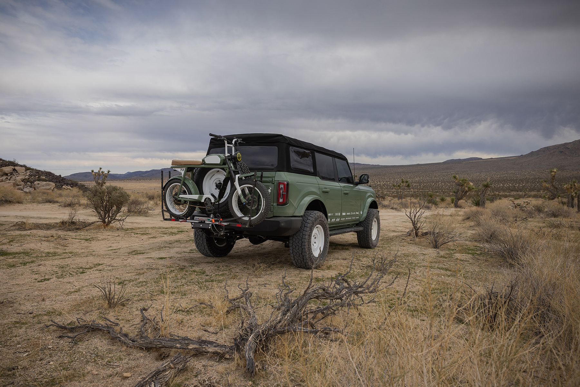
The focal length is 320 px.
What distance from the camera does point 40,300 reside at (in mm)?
3977

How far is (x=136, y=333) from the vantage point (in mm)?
3172

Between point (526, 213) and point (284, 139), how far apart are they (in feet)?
53.7

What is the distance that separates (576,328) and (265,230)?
367cm

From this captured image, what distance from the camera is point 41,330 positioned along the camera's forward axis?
10.4 ft

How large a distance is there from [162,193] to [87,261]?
2.27m

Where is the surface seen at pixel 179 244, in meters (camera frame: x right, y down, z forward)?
(-2.90, 1.34, 8.41)

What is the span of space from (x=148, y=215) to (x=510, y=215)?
1692cm

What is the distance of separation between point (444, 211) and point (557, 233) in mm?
15710

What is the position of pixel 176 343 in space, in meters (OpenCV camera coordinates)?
(-0.99, 1.30, 2.78)

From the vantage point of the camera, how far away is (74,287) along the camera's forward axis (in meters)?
4.53

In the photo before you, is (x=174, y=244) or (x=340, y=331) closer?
(x=340, y=331)

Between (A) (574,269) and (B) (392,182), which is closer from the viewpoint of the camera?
(A) (574,269)

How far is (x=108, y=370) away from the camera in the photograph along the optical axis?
2.59m

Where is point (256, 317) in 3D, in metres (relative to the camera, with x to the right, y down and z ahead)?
(-0.31, 1.14, 2.94)

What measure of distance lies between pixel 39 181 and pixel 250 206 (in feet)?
103

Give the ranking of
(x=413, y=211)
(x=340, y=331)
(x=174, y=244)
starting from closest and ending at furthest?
(x=340, y=331)
(x=174, y=244)
(x=413, y=211)

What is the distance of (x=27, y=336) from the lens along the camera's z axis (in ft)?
10.0

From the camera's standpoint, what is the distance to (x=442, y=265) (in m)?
6.27

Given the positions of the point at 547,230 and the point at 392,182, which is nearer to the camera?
the point at 547,230

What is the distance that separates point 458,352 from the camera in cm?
183

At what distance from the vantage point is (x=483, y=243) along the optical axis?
25.9ft

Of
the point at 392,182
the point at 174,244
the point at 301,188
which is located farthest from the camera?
the point at 392,182
